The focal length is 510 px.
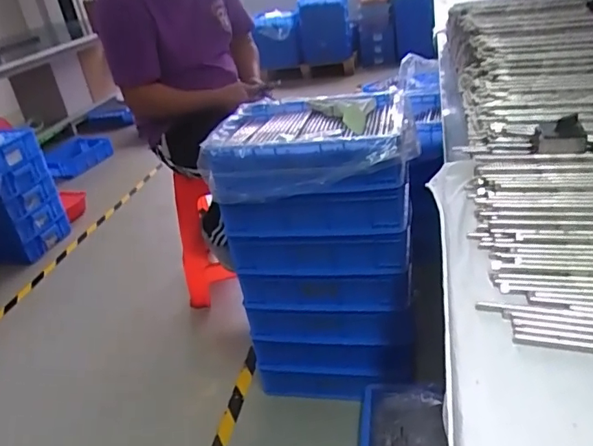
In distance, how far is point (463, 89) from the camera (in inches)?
39.60

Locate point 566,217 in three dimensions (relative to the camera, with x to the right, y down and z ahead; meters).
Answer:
(0.294, -0.006, 0.558)

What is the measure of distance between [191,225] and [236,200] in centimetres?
66.6

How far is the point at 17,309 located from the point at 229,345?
96.7 cm

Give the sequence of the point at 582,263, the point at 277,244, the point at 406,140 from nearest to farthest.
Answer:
the point at 582,263, the point at 406,140, the point at 277,244

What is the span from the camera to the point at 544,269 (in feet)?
1.662

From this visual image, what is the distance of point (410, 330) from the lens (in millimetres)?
1137

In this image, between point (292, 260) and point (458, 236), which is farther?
point (292, 260)

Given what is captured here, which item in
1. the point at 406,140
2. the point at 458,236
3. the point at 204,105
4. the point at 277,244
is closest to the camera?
the point at 458,236

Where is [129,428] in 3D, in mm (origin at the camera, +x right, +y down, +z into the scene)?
(-536, 659, 1648)

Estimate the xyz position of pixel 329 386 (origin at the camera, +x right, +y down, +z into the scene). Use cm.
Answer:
(8.4, 41.8, 131.1)

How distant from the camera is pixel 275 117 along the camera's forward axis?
3.995ft

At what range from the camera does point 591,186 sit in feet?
1.931

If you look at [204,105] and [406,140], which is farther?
[204,105]

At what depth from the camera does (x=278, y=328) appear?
125.9cm

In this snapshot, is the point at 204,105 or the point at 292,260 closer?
the point at 292,260

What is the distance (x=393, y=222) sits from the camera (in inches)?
40.91

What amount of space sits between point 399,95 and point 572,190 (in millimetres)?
570

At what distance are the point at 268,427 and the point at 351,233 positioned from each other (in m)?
0.657

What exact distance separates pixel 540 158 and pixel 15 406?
1.767 metres

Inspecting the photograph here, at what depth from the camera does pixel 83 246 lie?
235.7 cm

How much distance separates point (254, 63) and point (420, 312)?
0.967 meters

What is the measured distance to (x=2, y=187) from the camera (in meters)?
2.178
